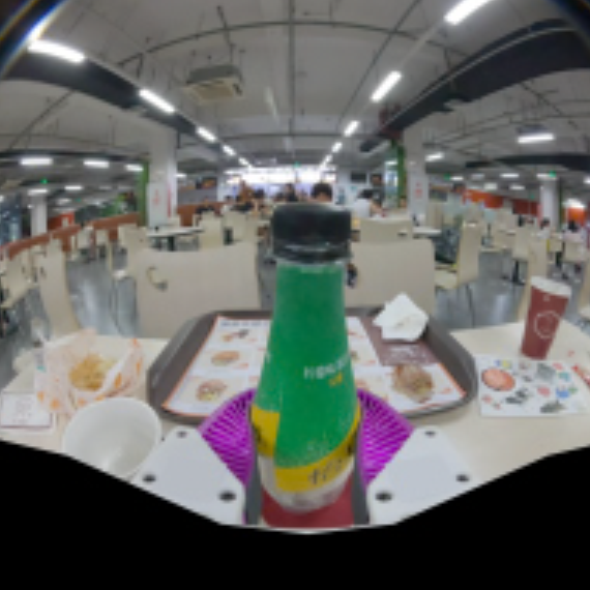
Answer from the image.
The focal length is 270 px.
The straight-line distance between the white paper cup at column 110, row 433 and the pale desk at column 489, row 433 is 37 cm.
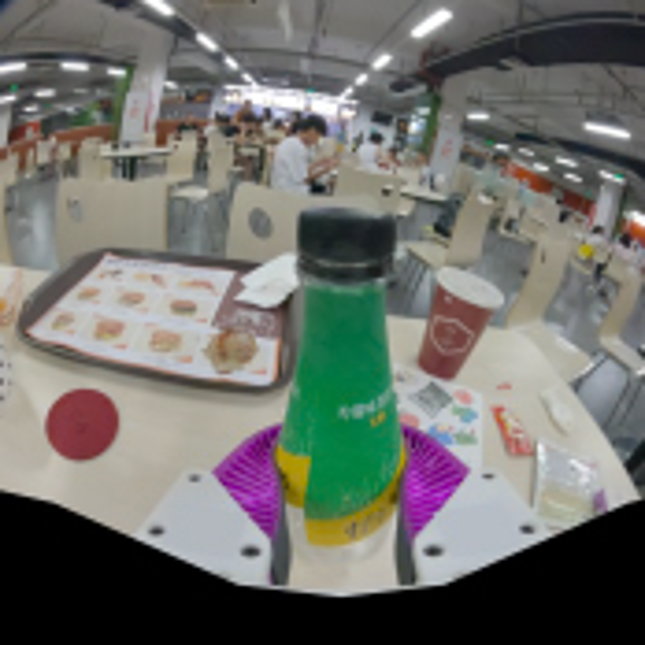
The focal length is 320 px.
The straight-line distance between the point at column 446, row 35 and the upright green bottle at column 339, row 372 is 625 cm.
